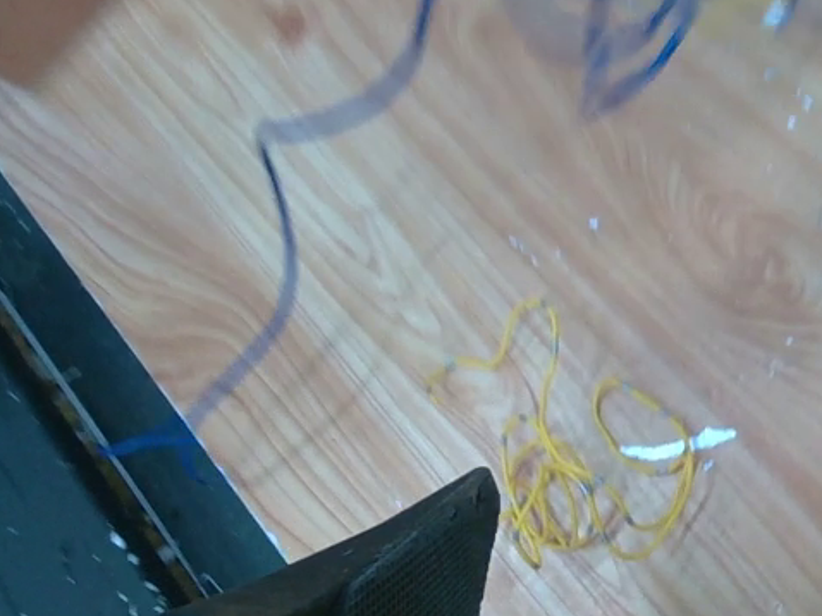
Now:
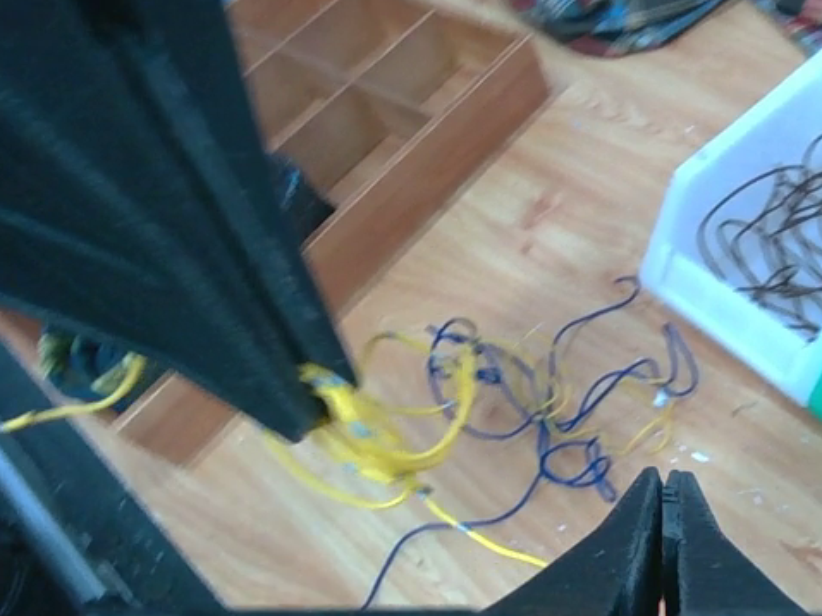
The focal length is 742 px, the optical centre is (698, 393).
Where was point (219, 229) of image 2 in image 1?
out of view
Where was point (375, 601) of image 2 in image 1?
[304, 314]
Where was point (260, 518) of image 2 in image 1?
[141, 176]
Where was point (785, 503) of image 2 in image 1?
out of view
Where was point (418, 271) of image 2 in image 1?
out of view
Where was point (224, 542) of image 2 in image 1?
[92, 209]
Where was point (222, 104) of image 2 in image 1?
moved
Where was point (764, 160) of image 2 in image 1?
out of view
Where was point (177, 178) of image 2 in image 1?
moved
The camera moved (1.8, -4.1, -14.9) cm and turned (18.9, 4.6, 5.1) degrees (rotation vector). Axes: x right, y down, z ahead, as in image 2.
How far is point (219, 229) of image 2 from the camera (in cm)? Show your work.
Same point in image 1: out of view, so can't triangulate
Estimated depth ≈ 12.3 cm
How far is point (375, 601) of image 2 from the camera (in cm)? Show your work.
Same point in image 1: (304, 314)
Lens distortion: small
Corrected for the turn = (304, 314) rotated by (-18.9, -4.6, -5.1) degrees = (216, 606)
Parallax in x = 216 - 375 = -159 px
Pixels from centre = 216 - 698 = -482 px
Depth = (focal length * move right - pixels from centre * move ahead) / parallax = (742 * 1.8 - (-482) * (-14.9)) / (-159) = (1335.6 - 7181.8) / (-159) = -5846.2 / (-159) = 36.8 cm
